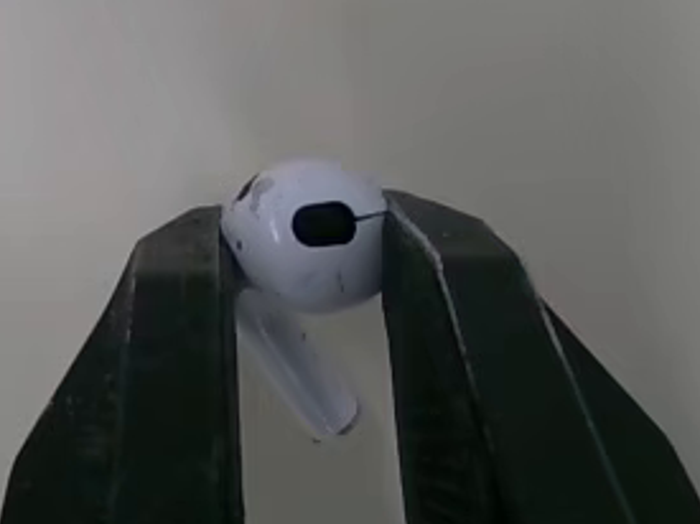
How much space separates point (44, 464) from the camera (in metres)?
0.07

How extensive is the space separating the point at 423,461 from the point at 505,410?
1.2 centimetres

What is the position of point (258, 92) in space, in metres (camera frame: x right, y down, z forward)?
(-0.010, -0.018, 0.107)

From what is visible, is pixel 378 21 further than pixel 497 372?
Yes

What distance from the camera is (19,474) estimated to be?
2.62 inches

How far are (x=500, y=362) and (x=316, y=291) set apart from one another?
2.6cm

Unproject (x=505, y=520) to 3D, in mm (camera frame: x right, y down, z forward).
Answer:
(9, 16, 65)

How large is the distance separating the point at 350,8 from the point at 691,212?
0.04 metres

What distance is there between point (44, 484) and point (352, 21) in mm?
62

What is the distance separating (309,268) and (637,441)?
3.4 cm

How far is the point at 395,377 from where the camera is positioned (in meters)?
0.09

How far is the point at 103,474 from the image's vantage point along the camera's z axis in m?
0.07

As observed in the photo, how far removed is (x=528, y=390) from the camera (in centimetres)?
7.1

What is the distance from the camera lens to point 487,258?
0.267ft

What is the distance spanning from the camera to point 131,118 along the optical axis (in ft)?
0.35

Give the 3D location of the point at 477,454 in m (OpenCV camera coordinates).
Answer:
(0.008, 0.012, 0.068)

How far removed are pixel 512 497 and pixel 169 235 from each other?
3.6 cm

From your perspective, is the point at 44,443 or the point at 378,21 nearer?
the point at 44,443

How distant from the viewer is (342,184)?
98mm

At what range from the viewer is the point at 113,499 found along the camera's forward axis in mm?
63
